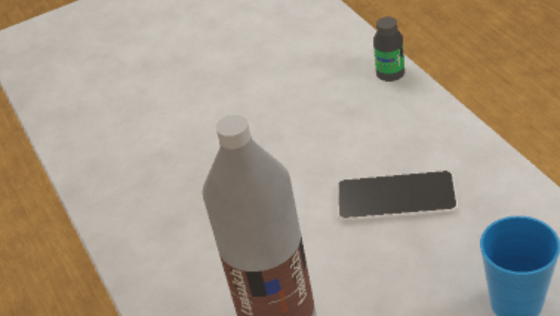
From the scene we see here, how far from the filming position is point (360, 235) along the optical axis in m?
1.139

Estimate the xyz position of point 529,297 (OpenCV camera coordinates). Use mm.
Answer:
(268, 149, 965)

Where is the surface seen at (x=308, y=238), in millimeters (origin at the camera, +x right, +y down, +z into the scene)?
(37, 101, 1148)

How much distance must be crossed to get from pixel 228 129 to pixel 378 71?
0.563 meters

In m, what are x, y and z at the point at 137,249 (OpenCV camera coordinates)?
(-0.184, 0.119, 1.177)

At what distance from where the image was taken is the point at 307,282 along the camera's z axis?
0.976 m

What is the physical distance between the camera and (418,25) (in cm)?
277.4

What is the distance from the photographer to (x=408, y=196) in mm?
1165

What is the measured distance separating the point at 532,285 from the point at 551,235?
0.201 feet

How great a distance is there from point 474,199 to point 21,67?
2.613 ft

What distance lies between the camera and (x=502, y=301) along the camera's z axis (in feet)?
3.225

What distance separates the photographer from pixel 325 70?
140.0 centimetres

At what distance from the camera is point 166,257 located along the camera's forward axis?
1.160 m

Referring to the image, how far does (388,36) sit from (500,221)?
0.413m

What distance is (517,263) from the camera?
3.365ft

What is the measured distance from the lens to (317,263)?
1.115 m
